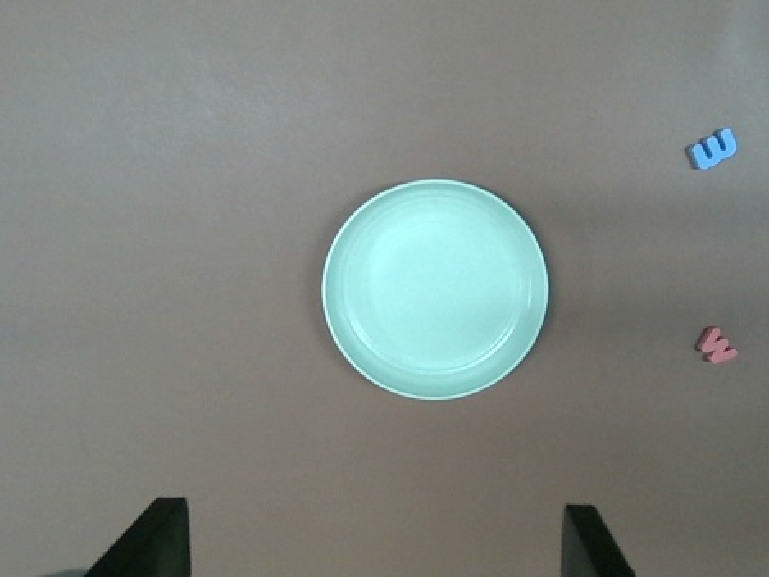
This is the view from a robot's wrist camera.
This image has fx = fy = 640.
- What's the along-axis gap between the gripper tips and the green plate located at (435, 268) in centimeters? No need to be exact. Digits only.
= 42
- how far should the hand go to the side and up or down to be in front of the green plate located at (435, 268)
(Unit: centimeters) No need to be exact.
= right 3, up 5
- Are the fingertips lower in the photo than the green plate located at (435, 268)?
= yes
